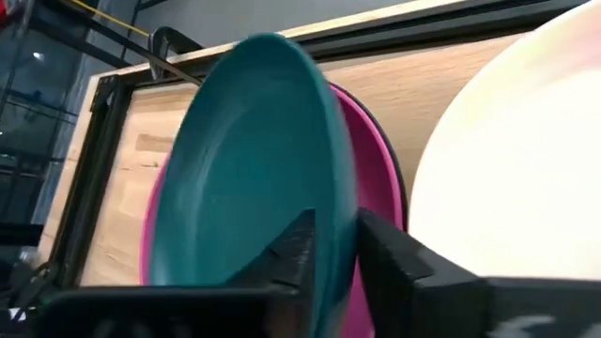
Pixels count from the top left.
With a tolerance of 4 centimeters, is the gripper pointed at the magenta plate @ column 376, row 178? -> yes
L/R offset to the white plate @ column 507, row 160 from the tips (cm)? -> Just about 8.1 centimeters to the right.
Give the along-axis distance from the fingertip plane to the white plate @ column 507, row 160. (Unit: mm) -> Approximately 37 millimeters.
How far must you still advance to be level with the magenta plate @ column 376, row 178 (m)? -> I'd say 0.055 meters.
